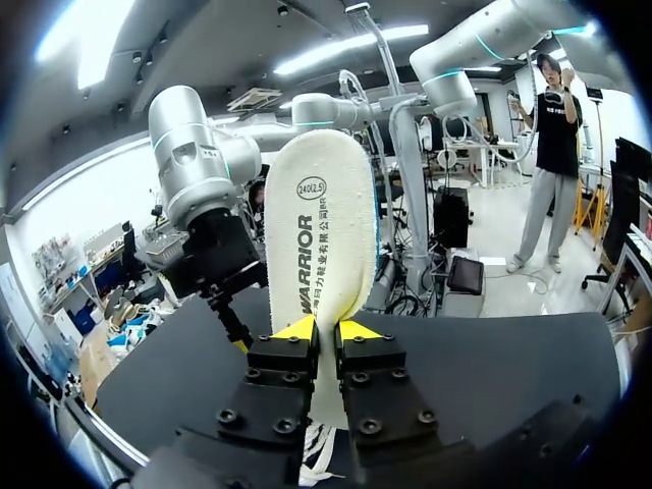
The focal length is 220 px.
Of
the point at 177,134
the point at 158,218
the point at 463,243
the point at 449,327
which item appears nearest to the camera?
the point at 177,134

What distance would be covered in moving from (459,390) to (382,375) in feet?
0.94

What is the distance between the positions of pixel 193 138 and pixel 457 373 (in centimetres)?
50.7

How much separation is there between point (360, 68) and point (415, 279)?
492.9cm

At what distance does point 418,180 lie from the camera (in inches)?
37.01

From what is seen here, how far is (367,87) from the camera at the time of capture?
14.026 ft

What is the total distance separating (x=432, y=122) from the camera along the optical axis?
0.83m

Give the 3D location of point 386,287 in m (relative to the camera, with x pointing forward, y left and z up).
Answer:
(1.180, -0.334, -0.273)

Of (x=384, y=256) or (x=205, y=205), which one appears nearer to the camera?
(x=205, y=205)

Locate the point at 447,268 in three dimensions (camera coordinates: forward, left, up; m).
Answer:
(1.126, -0.706, -0.168)

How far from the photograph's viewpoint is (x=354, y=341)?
3.36 inches

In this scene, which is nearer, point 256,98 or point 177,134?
point 177,134

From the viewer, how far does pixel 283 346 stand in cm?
7.9

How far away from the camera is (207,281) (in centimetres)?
20.4

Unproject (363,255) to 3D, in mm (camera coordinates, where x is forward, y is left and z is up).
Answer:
(102, -17, -7)

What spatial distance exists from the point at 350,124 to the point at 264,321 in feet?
2.40

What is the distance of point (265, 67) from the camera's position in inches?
133.48

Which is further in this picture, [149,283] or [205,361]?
[149,283]

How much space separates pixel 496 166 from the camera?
3.56 metres

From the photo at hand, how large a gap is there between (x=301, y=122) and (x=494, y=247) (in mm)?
2041

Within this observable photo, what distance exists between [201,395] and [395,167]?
5.721 feet

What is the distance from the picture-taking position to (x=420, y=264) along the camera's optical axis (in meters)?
1.16

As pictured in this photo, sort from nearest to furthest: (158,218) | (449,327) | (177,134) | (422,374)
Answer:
(177,134), (422,374), (449,327), (158,218)
